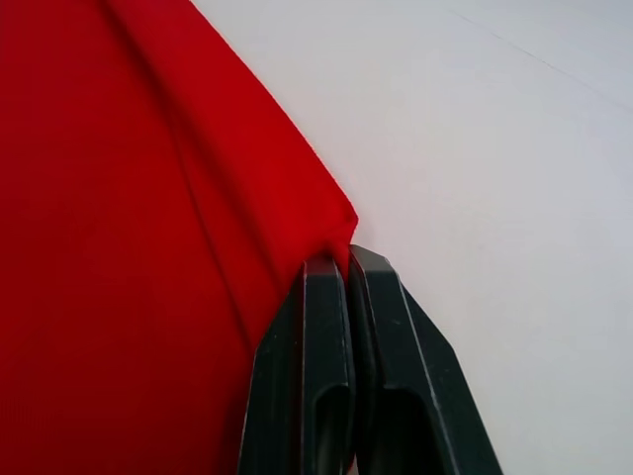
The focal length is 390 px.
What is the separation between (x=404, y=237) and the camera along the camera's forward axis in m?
0.111

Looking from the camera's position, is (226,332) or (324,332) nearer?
(324,332)

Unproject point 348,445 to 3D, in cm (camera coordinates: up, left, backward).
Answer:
(-3.2, -0.5, -6.0)

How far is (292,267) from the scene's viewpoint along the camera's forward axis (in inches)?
3.65

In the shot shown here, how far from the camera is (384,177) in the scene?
12.2cm

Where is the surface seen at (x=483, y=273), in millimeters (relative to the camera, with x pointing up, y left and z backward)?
(-11, -49, -112)

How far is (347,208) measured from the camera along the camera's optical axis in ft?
0.364

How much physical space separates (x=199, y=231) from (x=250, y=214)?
0.051ft

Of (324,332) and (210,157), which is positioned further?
(210,157)

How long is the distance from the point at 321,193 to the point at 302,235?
17 millimetres

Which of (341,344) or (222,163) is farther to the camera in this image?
(222,163)

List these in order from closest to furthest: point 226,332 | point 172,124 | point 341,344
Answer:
point 341,344 < point 226,332 < point 172,124

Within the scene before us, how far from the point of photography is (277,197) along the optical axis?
0.349 ft

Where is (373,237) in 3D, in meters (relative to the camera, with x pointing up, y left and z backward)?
(-0.001, -0.016, -0.105)

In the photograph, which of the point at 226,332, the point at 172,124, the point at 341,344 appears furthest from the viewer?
the point at 172,124

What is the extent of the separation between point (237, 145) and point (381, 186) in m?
0.045

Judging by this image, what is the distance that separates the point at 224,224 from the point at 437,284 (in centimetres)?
6.1

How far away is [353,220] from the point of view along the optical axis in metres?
0.110

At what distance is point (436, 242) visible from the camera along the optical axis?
115 millimetres

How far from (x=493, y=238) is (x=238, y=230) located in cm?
7.8

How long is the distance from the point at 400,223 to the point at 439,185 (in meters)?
0.027

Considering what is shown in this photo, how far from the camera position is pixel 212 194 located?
11.1 cm

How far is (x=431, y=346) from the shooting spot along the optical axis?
0.061m
